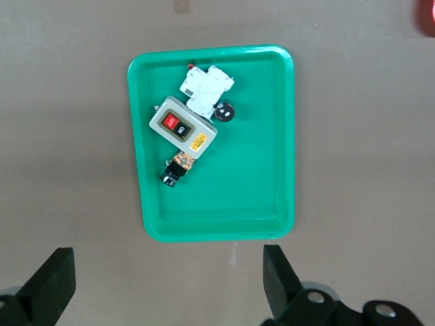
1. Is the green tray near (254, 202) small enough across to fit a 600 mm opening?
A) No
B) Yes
B)
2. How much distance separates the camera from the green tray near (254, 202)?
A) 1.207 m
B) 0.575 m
B)
